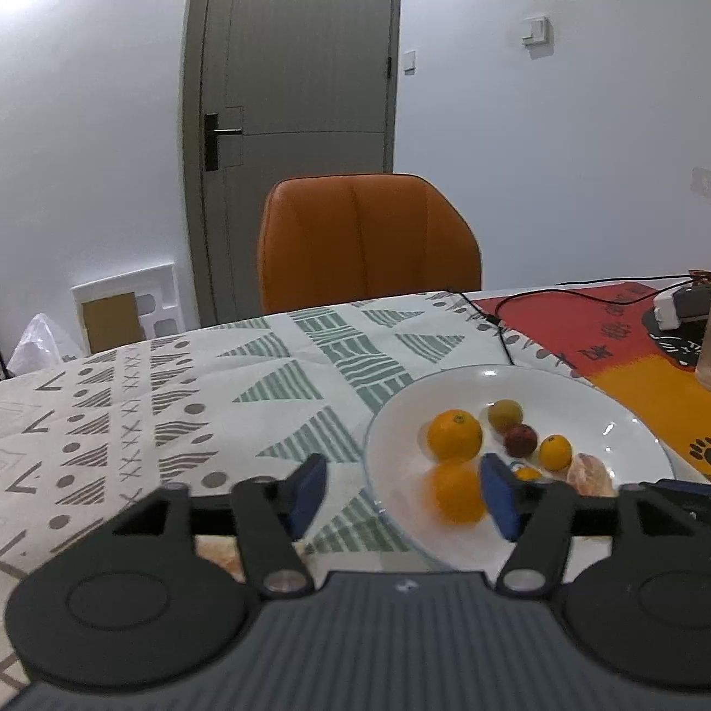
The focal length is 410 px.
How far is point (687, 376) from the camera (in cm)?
41.2
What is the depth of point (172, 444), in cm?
26.8
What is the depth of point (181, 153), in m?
1.187
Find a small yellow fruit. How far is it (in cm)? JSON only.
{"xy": [557, 453], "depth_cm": 25.5}
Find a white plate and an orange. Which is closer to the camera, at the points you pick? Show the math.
White plate: at (557, 403), depth: about 30.4 cm
Orange: at (453, 433), depth: about 25.9 cm
Compare the depths: 25.9 < 30.4
Closer to the camera: orange
